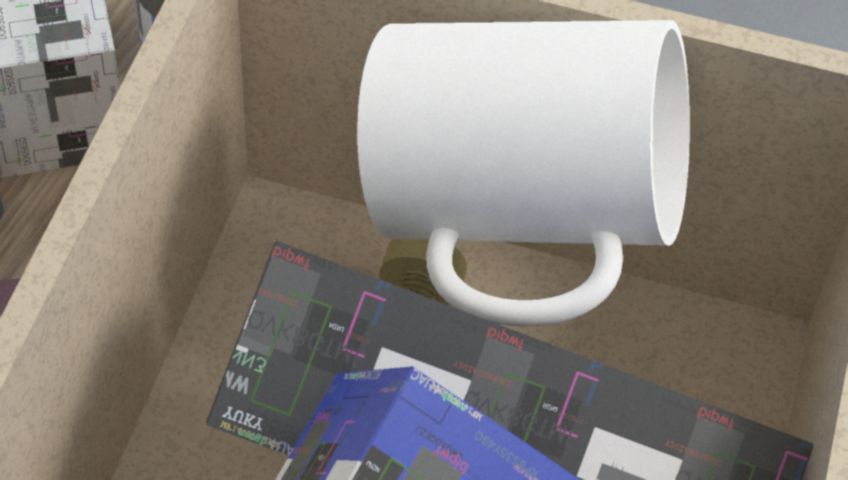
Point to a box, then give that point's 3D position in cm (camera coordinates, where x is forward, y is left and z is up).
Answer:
[485, 368], at (67.6, -2.2, -4.7)

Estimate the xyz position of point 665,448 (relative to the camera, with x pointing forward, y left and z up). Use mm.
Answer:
(681, -89, -76)

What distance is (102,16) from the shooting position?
856 mm

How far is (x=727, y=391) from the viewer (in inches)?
33.09

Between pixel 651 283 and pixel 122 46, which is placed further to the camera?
pixel 122 46

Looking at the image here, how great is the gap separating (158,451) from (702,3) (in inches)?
23.31

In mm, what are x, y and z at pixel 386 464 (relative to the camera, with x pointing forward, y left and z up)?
(572, 12, -69)

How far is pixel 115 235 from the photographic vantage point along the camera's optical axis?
2.348 ft

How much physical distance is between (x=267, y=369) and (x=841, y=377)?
205mm

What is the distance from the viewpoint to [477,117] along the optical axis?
0.69 m

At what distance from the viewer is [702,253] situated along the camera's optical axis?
2.781 feet

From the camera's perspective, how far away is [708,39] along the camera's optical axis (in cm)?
74.0

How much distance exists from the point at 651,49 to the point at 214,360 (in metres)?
0.27

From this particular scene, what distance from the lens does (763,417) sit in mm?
833

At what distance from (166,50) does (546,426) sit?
0.21 meters

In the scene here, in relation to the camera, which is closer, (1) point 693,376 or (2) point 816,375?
(2) point 816,375

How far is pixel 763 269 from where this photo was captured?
844mm
